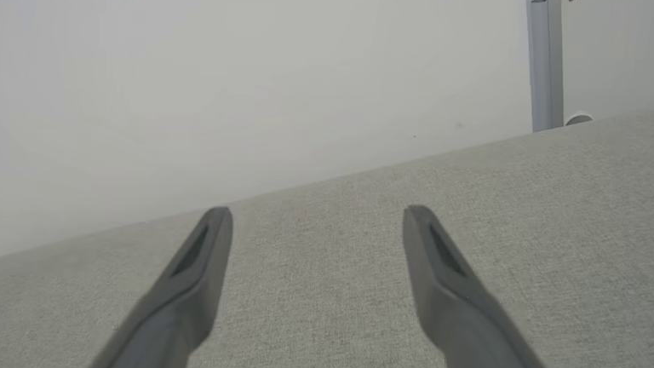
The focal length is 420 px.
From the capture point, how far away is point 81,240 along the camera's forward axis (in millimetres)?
518

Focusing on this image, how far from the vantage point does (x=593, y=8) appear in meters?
0.573

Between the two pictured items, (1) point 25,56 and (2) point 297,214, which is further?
(1) point 25,56

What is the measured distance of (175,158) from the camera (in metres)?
0.638

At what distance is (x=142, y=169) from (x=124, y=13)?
0.235 meters

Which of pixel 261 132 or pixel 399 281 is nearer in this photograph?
pixel 399 281

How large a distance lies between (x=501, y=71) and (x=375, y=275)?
0.406m

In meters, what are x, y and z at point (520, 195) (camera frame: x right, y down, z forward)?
(0.158, 0.009, 0.354)

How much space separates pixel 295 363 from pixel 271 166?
0.409 m

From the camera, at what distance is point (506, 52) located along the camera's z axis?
56.8 centimetres

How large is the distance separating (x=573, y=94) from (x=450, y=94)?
20.3cm

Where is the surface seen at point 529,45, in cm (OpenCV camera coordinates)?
(27.4, -18.7, 56.4)

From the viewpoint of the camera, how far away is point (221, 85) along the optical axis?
583mm

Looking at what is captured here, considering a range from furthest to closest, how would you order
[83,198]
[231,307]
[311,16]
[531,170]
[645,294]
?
[83,198] → [311,16] → [531,170] → [231,307] → [645,294]

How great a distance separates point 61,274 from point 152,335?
465mm

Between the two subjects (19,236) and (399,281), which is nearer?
(399,281)

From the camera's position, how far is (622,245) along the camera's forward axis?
0.931 feet

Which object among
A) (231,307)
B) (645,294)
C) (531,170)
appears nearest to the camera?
(645,294)

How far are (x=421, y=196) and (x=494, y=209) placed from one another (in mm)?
66

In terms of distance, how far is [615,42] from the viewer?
1.962ft

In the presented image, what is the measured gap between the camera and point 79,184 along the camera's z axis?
0.658 m

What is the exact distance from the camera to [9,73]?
22.32 inches

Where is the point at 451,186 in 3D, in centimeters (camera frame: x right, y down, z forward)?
(11.3, 0.2, 39.1)
